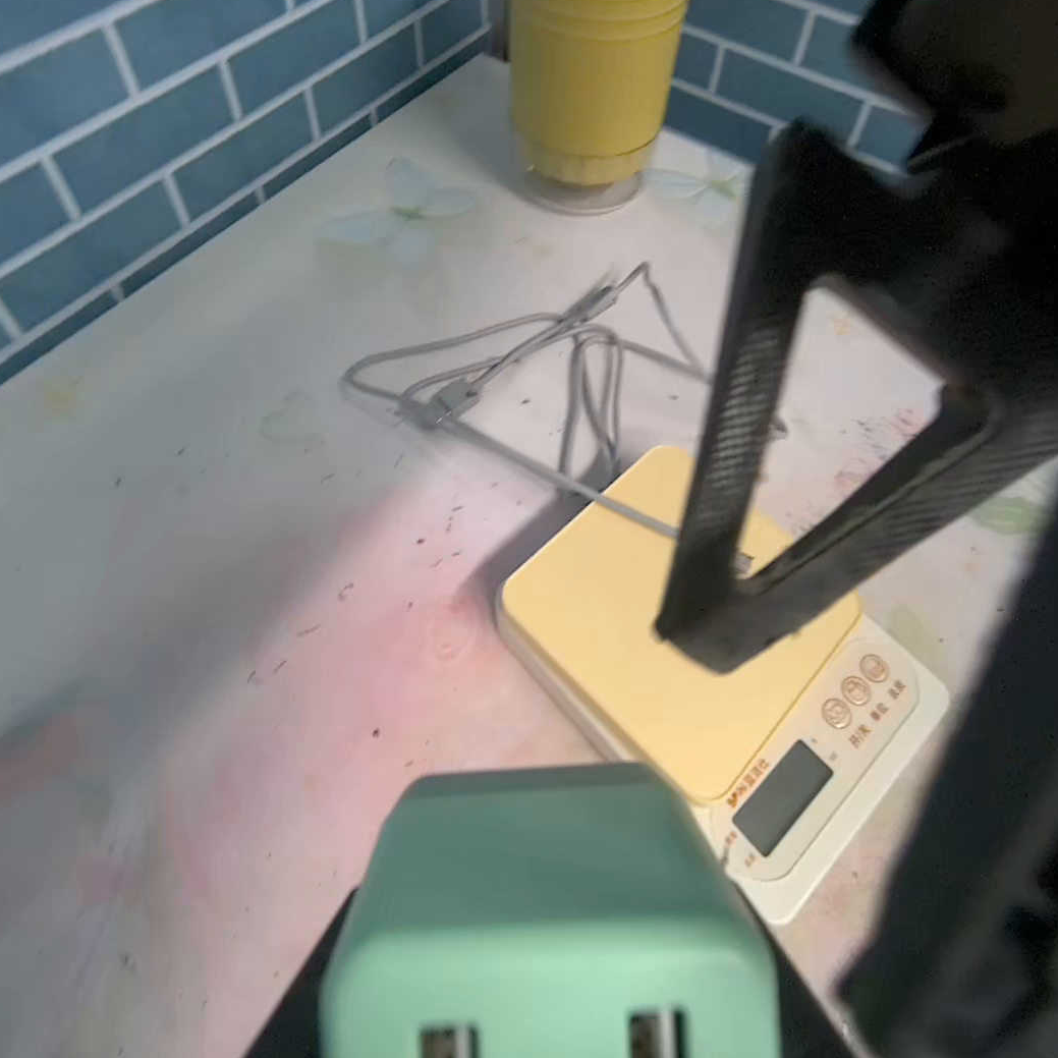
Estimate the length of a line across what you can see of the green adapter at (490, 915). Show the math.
True span ≈ 4.1 cm
Opposite edges: (347, 915), (752, 915)
Apparent span = 752 - 347 = 405 px
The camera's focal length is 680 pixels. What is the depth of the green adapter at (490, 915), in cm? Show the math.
Depth = focal length × true span / apparent span = 680 × 4.1 / 405 = 6.9 cm
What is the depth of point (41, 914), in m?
0.26
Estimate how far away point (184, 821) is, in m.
0.28
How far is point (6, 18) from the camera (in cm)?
33.0
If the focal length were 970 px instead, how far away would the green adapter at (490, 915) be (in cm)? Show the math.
Depth = focal length × true span / apparent span = 970 × 4.1 / 405 = 9.8 cm
